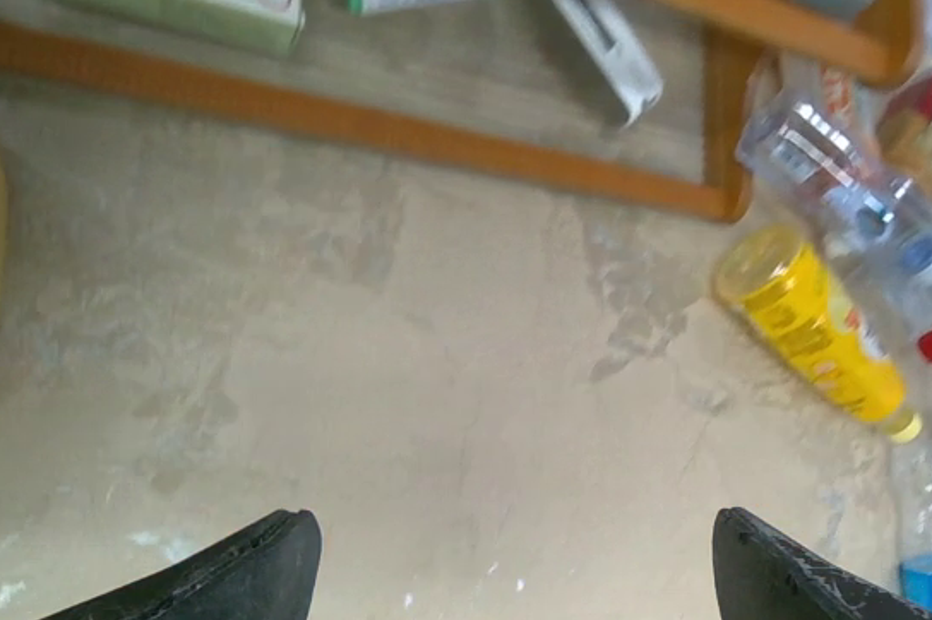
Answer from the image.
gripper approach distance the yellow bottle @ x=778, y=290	301 millimetres
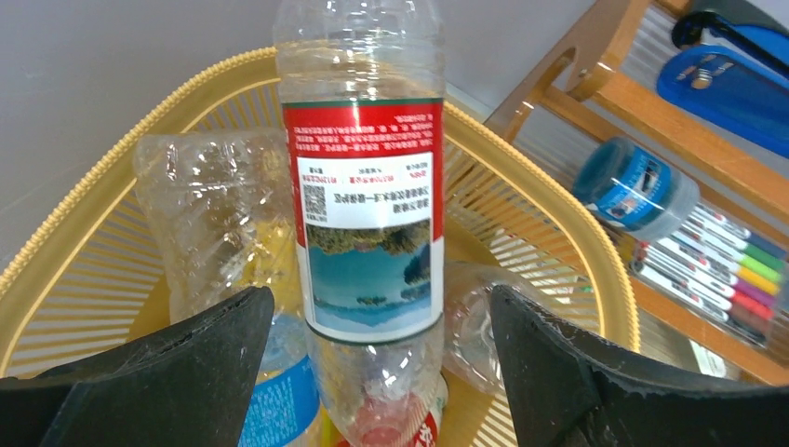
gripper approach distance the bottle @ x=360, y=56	48 millimetres
